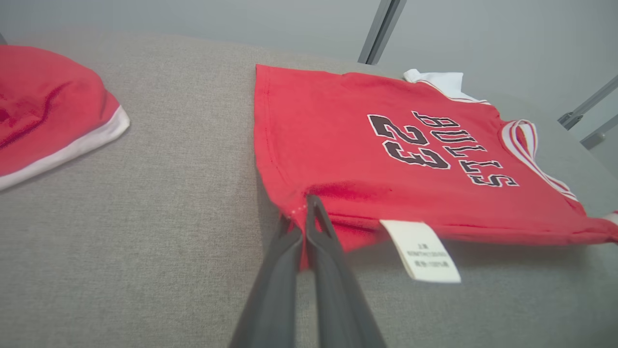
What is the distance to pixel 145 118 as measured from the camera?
23.7 centimetres

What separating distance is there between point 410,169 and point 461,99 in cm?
24.5

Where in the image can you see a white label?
(419, 251)

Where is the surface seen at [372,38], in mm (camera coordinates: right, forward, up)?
(183, 675, 424)

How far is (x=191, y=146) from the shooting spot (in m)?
0.228

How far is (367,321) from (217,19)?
2.399 feet

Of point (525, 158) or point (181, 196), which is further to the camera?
point (525, 158)

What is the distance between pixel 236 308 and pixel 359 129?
0.223 m

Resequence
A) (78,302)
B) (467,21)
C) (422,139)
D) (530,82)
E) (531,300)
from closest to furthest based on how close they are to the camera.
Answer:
(78,302)
(531,300)
(422,139)
(467,21)
(530,82)

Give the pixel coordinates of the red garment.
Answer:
(44, 115)

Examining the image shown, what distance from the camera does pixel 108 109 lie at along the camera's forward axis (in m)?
0.213

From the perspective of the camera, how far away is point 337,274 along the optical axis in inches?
2.66

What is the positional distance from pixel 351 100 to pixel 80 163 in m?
0.297

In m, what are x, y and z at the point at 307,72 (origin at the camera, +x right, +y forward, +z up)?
(-0.003, 0.335, 0.160)

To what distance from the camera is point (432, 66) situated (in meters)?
0.758

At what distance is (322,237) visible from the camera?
0.081 m

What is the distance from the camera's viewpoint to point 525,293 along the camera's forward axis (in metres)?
0.231

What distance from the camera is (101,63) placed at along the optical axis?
28.1cm

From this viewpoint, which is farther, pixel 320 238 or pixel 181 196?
pixel 181 196
